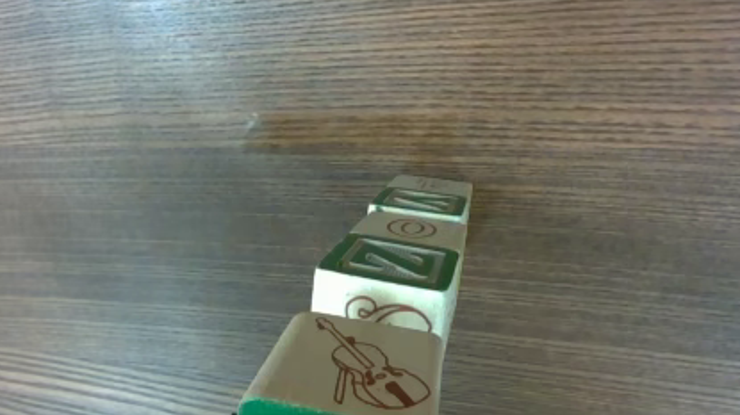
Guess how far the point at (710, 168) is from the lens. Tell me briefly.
8.5 in.
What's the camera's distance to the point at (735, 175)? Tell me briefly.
Depth: 8.5 in.
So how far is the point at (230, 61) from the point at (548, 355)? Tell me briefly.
Roughly 7.3 in.
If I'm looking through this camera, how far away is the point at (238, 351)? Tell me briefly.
Approximately 11.1 in.
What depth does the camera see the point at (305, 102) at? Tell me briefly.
I'd say 9.7 in.
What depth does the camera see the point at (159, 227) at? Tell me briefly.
About 10.9 in from the camera.
